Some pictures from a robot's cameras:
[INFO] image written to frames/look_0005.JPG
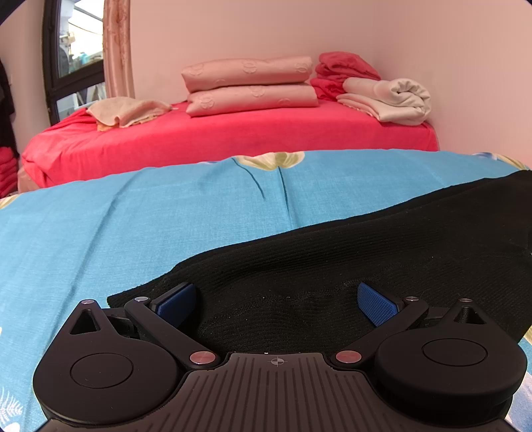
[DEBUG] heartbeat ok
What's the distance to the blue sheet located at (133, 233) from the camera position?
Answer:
Around 24.4 cm
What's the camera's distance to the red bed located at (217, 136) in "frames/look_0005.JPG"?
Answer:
Around 76.4 cm
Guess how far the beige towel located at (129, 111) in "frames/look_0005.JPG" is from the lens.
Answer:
Around 89.1 cm
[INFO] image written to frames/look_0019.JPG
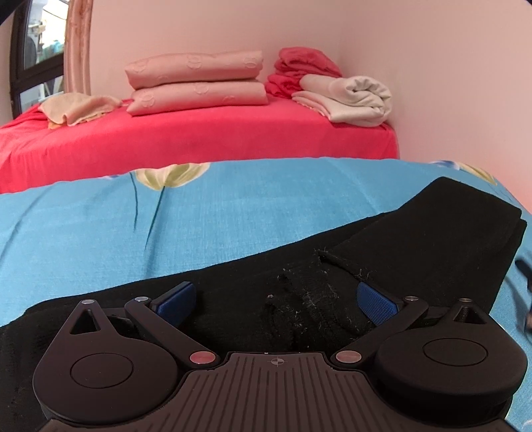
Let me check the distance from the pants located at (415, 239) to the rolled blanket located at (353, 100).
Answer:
Around 72.9 cm
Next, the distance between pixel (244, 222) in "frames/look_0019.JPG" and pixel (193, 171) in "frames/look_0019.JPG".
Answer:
Around 13.5 cm
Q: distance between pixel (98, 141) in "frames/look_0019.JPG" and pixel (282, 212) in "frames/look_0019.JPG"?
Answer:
Around 73.0 cm
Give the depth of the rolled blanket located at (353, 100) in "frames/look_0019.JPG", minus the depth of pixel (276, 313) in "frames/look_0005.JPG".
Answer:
60.3 cm
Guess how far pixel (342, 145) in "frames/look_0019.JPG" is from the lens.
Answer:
Around 81.3 cm
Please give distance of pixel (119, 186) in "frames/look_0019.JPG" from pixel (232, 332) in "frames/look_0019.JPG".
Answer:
Around 26.3 cm
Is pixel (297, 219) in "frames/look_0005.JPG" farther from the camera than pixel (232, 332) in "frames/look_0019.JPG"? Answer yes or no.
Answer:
Yes
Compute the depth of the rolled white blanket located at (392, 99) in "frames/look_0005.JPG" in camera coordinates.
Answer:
Around 76.4 cm
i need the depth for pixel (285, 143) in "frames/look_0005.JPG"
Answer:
Around 79.9 cm
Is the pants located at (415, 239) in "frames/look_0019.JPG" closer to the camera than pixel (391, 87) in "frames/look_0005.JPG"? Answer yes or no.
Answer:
Yes
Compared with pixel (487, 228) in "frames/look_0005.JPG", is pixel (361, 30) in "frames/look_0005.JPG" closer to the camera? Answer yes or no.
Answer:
No
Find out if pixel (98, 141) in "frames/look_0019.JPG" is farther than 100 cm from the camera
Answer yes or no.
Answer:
No
